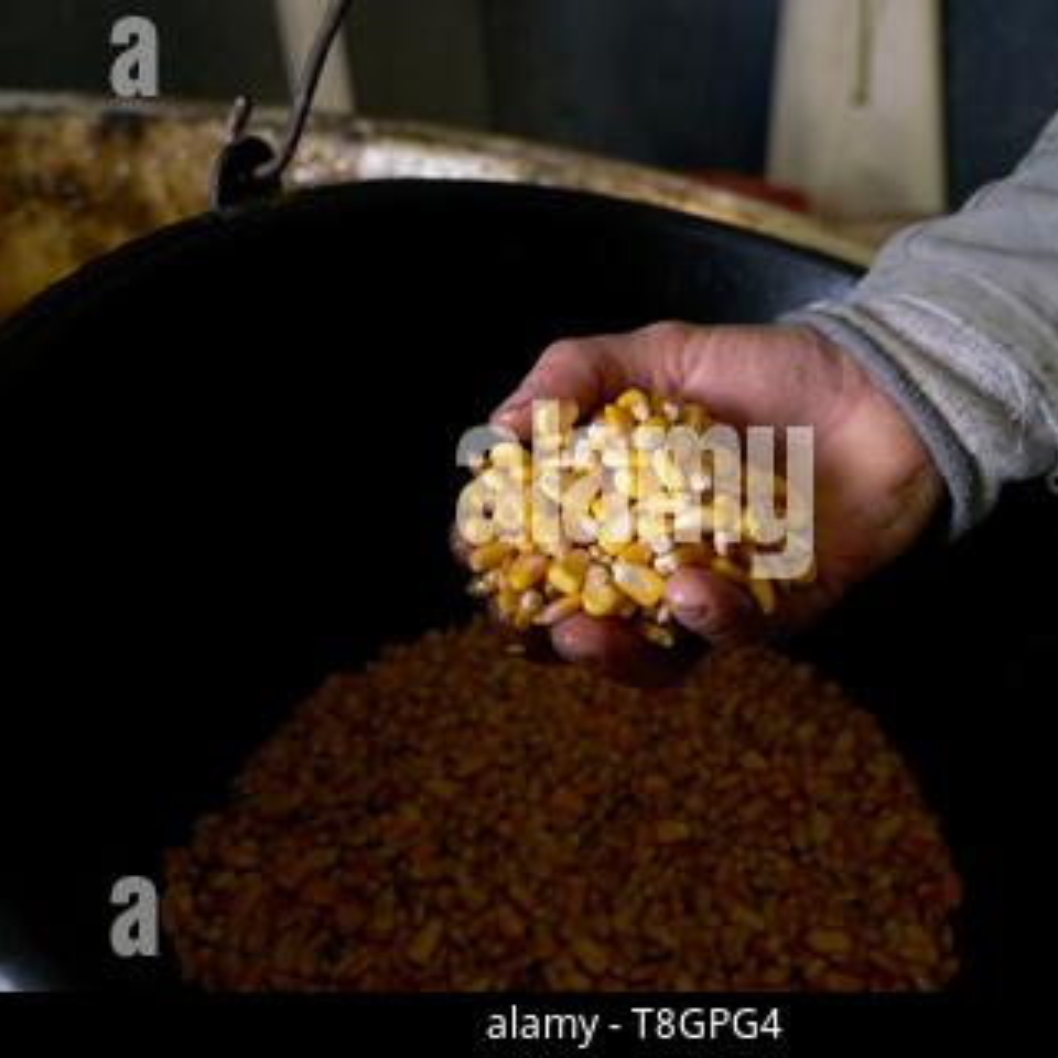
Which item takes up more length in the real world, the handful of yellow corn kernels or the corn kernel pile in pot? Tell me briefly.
the corn kernel pile in pot

